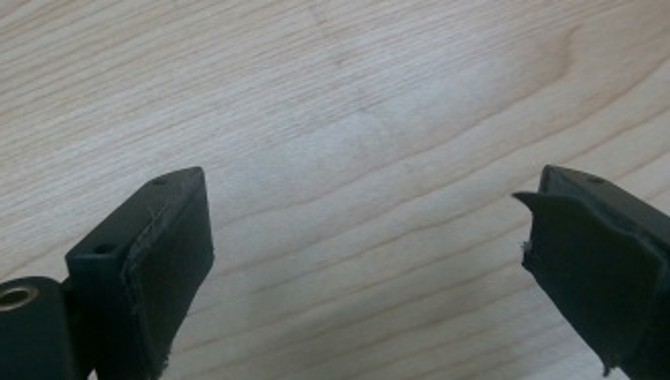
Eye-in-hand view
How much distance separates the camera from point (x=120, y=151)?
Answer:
13.0 centimeters
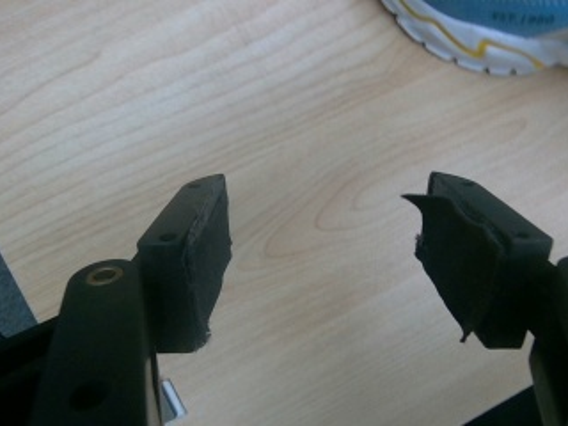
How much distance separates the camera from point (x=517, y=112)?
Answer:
20.1 centimeters
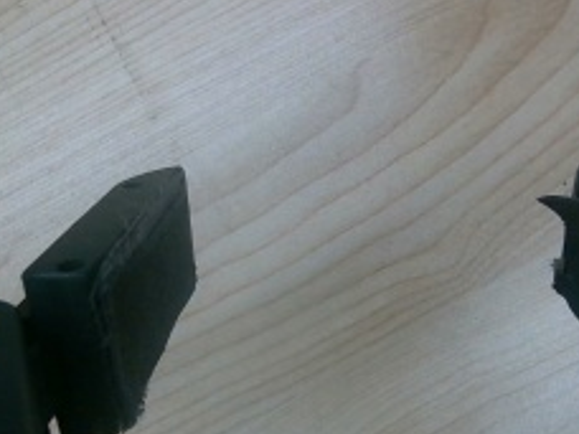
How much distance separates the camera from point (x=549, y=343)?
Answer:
16.4 centimeters
